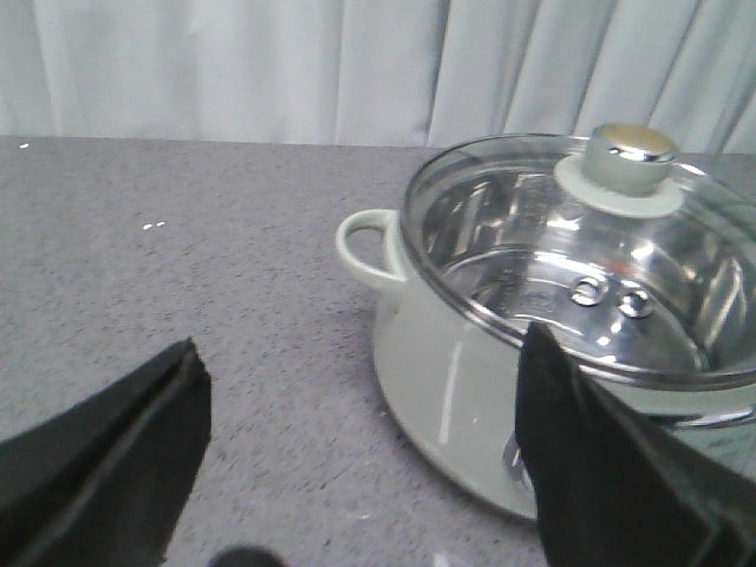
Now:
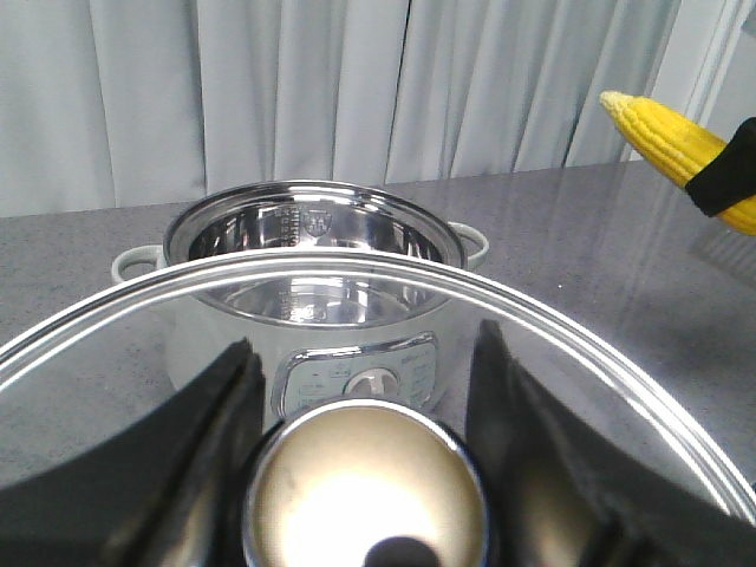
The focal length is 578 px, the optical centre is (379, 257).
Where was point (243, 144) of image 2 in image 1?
[479, 87]
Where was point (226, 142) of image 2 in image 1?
[460, 83]
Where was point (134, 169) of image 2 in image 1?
[358, 105]
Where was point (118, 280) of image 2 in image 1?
[343, 250]
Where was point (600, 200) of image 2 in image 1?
out of view
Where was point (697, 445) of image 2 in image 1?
out of view
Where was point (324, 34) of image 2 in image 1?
out of view
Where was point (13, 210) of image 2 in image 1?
[238, 136]
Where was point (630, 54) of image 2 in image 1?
out of view
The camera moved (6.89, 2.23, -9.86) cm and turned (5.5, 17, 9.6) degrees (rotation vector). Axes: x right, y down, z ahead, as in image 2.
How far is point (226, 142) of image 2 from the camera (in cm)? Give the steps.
In image 1: (460, 83)
Lens distortion: small
With the camera's turn undone = (460, 83) rotated by (-5.5, -17, -9.6) degrees = (263, 144)
Shift in x = 263 - 226 = 37 px
Pixels from centre = 263 - 379 = -116 px
Depth = (focal length × move right - pixels from centre × move ahead) / shift = (578 × 6.89 - (-116) × (-9.86)) / 37 = (3982.42 - 1143.76) / 37 = 2838.66 / 37 = 76.7 cm
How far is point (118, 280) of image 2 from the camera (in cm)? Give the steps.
In image 1: (343, 250)
Lens distortion: small
With the camera's turn undone = (343, 250) rotated by (-5.5, -17, -9.6) degrees = (166, 329)
Shift in y = 329 - 280 = 49 px
Pixels from centre = 329 - 257 = 72 px
Depth = (focal length × move down - pixels from centre × move ahead) / shift = (578 × 2.23 - 72 × (-9.86)) / 49 = (1288.94 - (-709.92)) / 49 = 1998.86 / 49 = 40.8 cm
